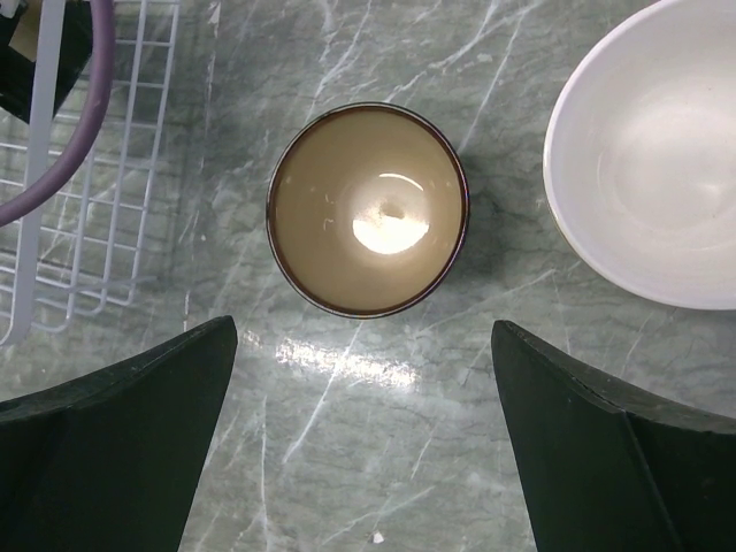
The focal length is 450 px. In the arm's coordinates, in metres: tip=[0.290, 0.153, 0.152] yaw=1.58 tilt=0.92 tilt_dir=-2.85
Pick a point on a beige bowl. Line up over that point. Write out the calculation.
Beige bowl: pixel (366, 212)
Going straight down, the gripper lands at: (447, 303)
Error right in the image ≈ -0.050 m
Error up in the image ≈ 0.057 m
Image right, in the arm's axes = (cos(yaw), sin(yaw)) = (cos(1.58), sin(1.58)) = (-0.009, 1.000)
Image up, in the arm's axes = (-sin(yaw), cos(yaw)) = (-1.000, -0.009)
Move = error right × image right + error up × image up = -0.050 × (-0.009, 1.000) + 0.057 × (-1.000, -0.009) = (-0.057, -0.051) m
New position = tip + move = (0.290, 0.153) + (-0.057, -0.051) = (0.233, 0.102) m
Distance to move = √((-0.057)² + (-0.051)²) = 0.076 m
Already lined up (within 0.02 m)? 0.076 ≥ 0.02, so no
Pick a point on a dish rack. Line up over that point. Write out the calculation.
Dish rack: pixel (73, 258)
Going straight down, the gripper lands at: (447, 303)
Error right in the image ≈ -0.320 m
Error up in the image ≈ 0.030 m
Image right, in the arm's axes = (cos(yaw), sin(yaw)) = (cos(1.58), sin(1.58)) = (-0.009, 1.000)
Image up, in the arm's axes = (-sin(yaw), cos(yaw)) = (-1.000, -0.009)
Move = error right × image right + error up × image up = -0.320 × (-0.009, 1.000) + 0.030 × (-1.000, -0.009) = (-0.027, -0.320) m
New position = tip + move = (0.290, 0.153) + (-0.027, -0.320) = (0.263, -0.167) m
Distance to move = √((-0.027)² + (-0.320)²) = 0.321 m
Already lined up (within 0.02 m)? 0.321 ≥ 0.02, so no
